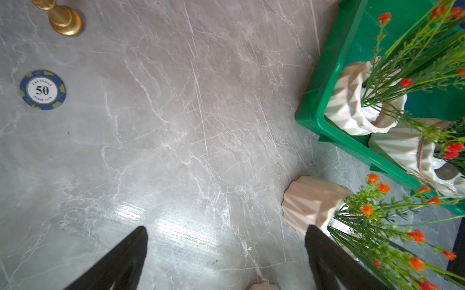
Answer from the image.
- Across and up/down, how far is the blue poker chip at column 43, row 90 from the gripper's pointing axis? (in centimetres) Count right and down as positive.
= [-20.4, -5.5]
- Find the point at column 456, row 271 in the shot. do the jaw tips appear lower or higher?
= higher
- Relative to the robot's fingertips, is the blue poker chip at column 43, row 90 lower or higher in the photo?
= higher
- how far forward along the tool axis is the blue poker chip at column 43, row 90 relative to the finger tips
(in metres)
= 0.122
